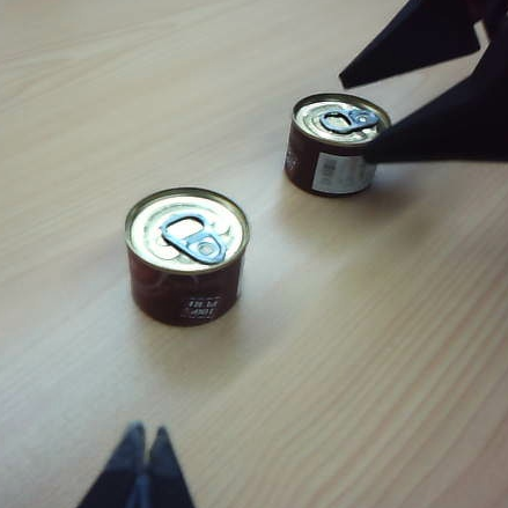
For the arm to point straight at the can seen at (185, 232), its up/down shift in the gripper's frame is 0.030 m down.
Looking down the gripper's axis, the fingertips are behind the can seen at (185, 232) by 0.136 m.
